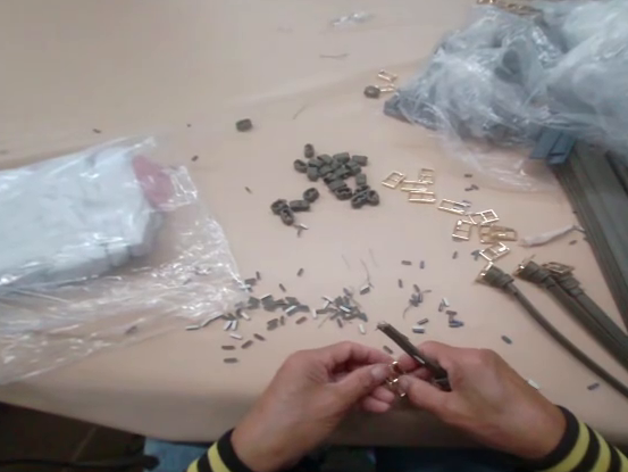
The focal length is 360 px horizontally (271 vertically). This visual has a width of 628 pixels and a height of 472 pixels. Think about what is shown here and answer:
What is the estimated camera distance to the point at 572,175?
0.375 metres

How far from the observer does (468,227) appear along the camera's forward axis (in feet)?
1.173

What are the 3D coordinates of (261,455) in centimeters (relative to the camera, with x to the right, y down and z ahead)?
(-2.8, 15.7, 19.2)

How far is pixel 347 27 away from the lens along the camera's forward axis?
0.648m

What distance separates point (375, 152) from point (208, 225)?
221mm

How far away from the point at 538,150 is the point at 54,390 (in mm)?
551

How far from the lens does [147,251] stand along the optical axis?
0.383 m

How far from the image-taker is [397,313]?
308 mm

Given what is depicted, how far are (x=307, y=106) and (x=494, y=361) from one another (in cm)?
46.9

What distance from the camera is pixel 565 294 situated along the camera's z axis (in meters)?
0.290

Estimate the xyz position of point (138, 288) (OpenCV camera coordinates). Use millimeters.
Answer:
(-150, 63, 348)

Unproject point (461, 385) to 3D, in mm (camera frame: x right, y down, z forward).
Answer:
(91, 124, 204)

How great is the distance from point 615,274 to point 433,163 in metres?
0.252

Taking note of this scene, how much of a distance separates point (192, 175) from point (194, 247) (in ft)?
0.407

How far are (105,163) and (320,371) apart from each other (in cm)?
33.1

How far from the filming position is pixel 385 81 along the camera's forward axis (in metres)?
0.537

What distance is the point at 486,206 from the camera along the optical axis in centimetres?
37.8

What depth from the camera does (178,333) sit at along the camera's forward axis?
32.2 centimetres
